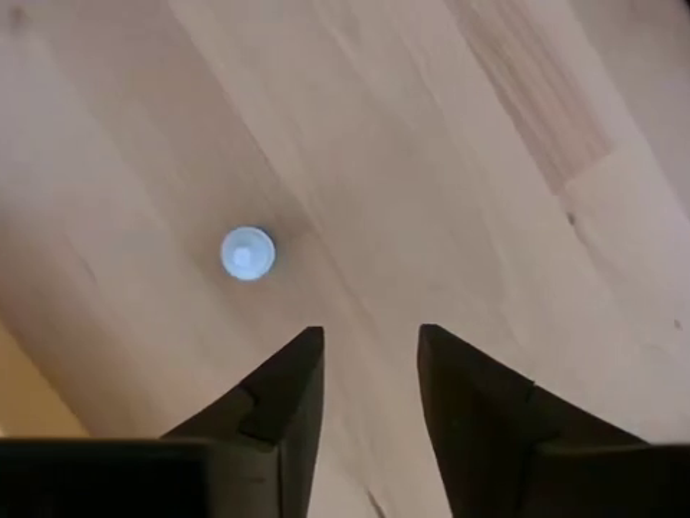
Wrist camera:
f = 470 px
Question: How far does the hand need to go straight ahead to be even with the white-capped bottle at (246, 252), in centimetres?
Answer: approx. 4.5 cm

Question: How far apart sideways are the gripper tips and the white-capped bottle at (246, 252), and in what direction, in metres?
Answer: 0.038 m to the left

